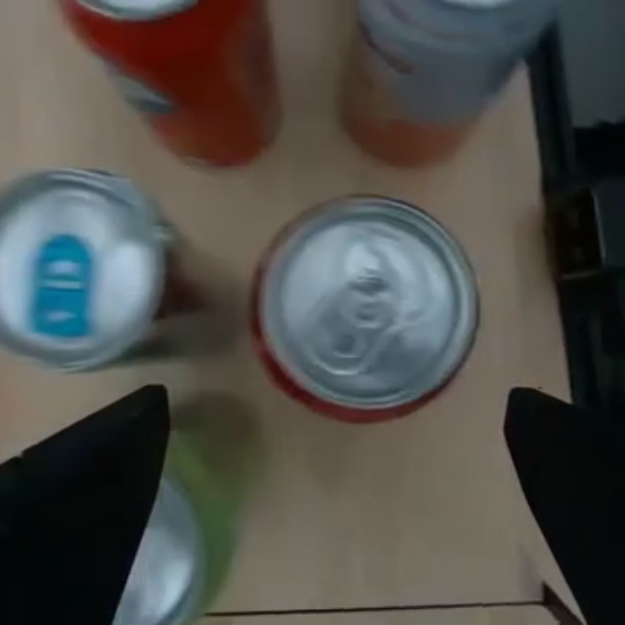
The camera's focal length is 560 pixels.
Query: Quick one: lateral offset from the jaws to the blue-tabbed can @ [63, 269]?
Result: 6.7 cm to the left to line up with the blue-tabbed can @ [63, 269].
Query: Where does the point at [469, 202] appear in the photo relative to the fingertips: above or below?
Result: In the photo, the point at [469, 202] is above the fingertips.
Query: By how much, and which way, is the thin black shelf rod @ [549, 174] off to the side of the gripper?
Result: Looks like 13.2 cm to the right.
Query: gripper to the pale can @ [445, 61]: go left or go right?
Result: My answer: right.
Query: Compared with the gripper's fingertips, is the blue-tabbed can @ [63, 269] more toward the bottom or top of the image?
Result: The blue-tabbed can @ [63, 269] is nearer the top of the image than the gripper's fingertips.
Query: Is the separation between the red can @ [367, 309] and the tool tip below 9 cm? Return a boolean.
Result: true
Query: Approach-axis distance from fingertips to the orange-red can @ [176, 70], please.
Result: 9.2 cm forward.
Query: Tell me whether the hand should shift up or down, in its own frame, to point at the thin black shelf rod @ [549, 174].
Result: For pointing at the thin black shelf rod @ [549, 174], the required vertical shift in the end effector's frame is up.
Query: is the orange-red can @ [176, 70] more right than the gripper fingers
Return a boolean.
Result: false
